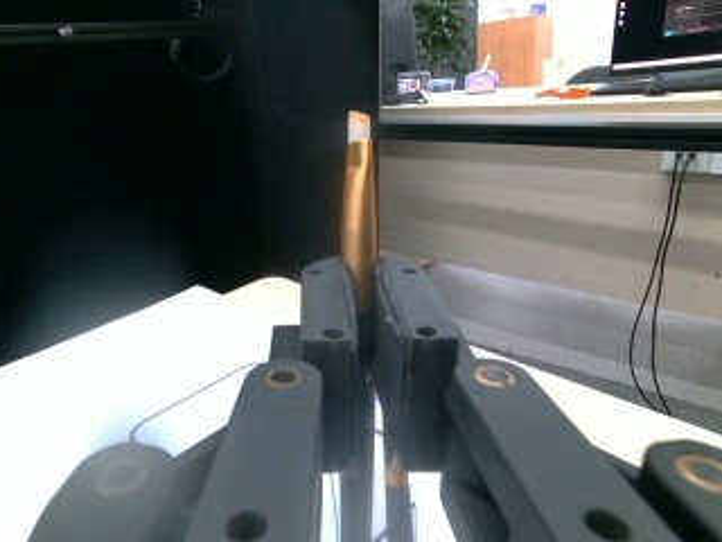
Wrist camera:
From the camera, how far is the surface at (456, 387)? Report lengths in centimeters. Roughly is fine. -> 7
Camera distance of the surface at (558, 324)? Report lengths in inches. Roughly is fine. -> 59
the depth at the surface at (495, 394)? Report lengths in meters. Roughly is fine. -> 0.07
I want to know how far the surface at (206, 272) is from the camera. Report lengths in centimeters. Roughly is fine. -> 146
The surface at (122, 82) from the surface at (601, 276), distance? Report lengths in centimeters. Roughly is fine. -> 133
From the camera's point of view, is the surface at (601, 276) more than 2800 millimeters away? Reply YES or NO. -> NO
